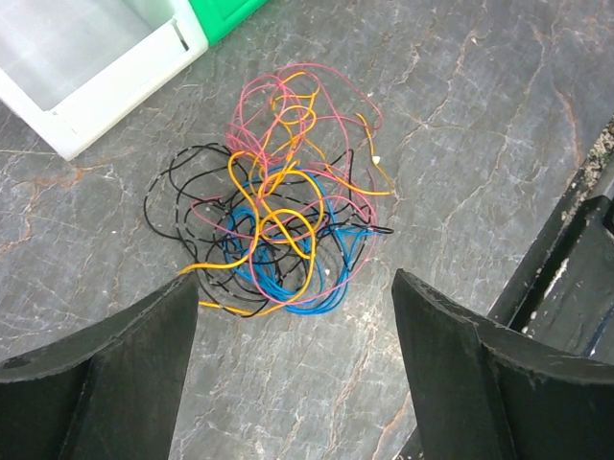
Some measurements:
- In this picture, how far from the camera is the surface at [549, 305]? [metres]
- 0.349m.
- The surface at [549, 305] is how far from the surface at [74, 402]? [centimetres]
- 37.4cm.
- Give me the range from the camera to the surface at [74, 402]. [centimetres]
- 6.7cm.
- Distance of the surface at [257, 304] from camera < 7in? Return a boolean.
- False
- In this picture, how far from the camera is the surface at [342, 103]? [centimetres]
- 33.0cm.
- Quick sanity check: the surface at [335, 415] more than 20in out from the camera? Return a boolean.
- False
